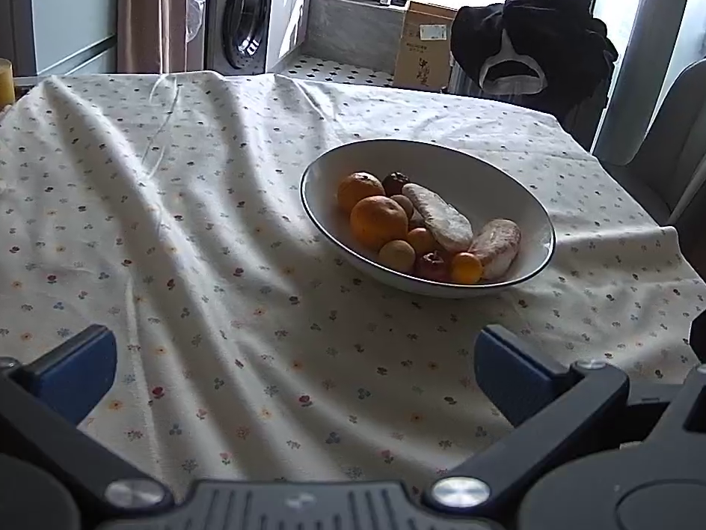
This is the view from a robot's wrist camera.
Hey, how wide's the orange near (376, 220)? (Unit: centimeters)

4.0 cm.

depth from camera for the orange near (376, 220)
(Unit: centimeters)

40.8 cm.

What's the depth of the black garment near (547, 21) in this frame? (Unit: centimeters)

128.1 cm.

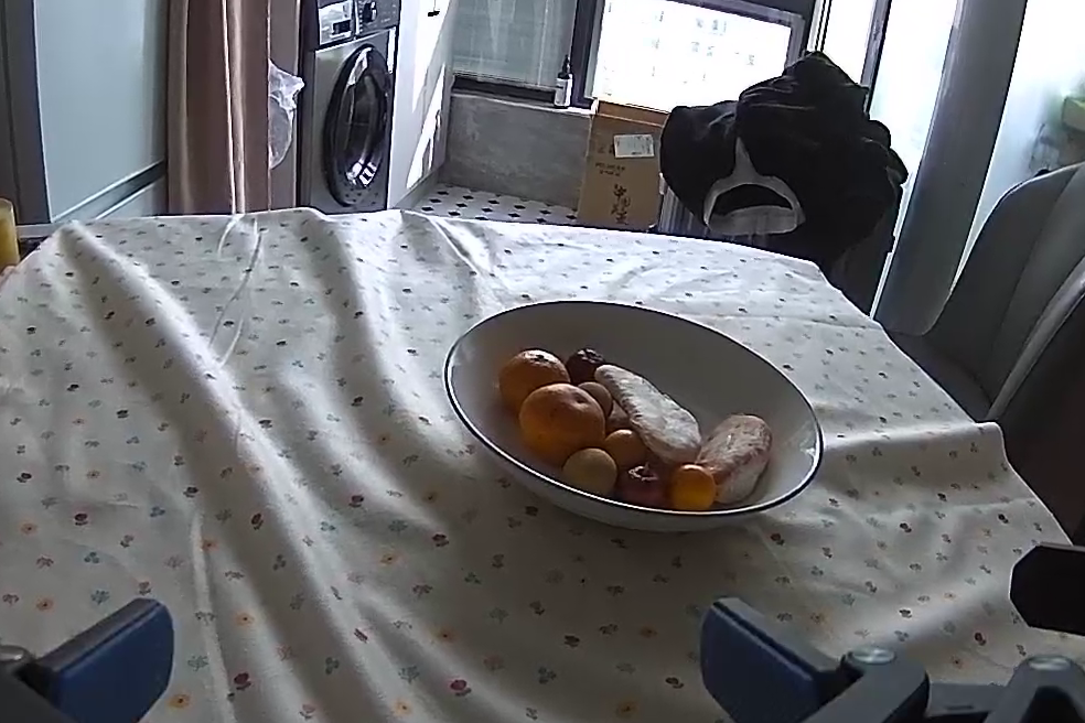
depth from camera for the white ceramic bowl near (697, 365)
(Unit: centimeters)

49.2 cm.

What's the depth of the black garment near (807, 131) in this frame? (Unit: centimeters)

126.9 cm.

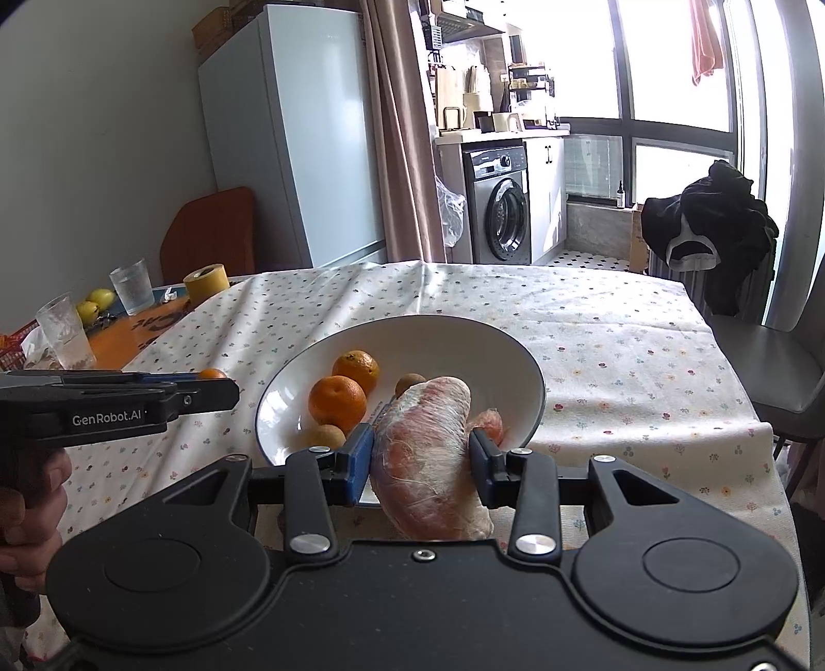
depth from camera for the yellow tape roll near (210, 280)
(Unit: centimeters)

58.4 cm.

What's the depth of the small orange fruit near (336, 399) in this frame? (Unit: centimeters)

26.6 cm.

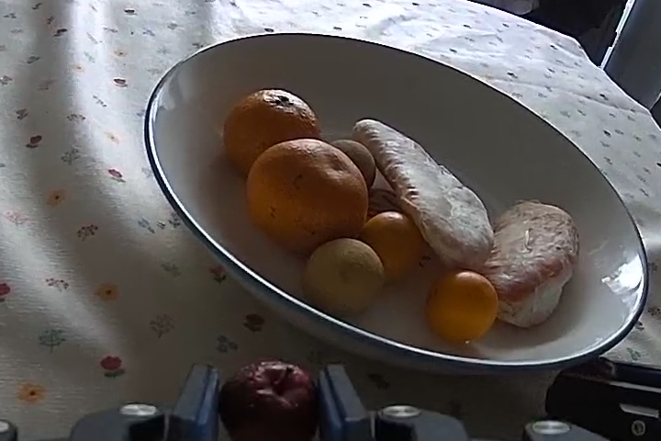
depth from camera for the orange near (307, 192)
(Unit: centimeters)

23.2 cm.

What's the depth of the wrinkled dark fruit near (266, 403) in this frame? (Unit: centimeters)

12.9 cm.

